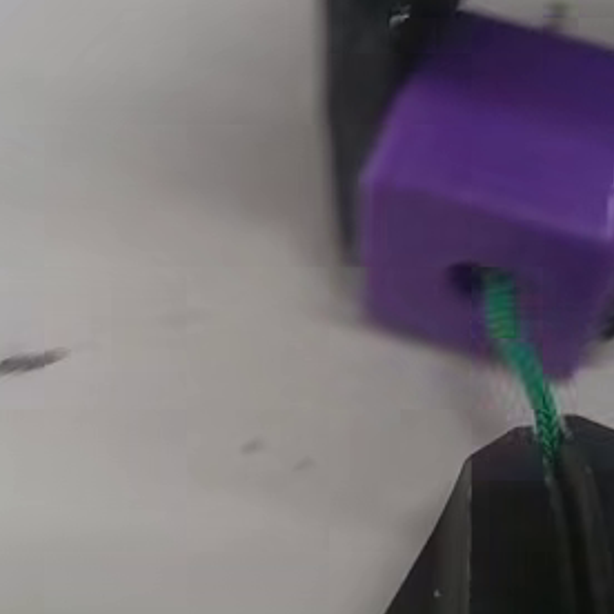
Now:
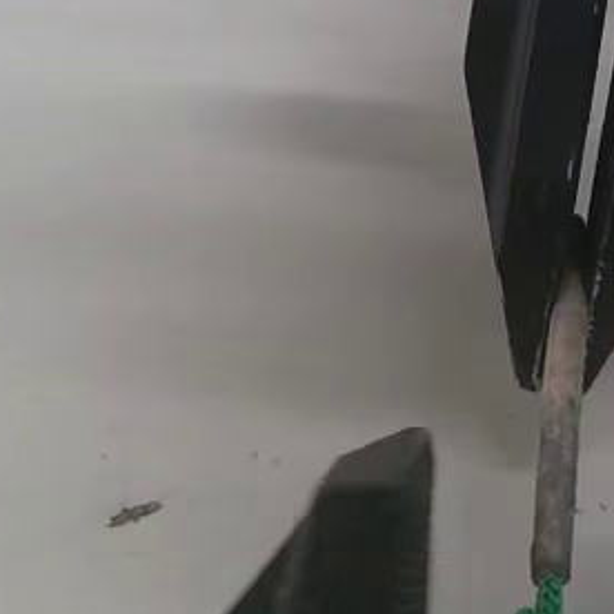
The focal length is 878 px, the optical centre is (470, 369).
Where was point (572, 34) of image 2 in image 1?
moved
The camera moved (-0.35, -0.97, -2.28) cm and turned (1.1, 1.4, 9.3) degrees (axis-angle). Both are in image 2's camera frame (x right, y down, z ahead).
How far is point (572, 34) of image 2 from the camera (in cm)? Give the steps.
Same point in image 1: it moved, so can't triangulate
Estimated depth ~ 9.8 cm
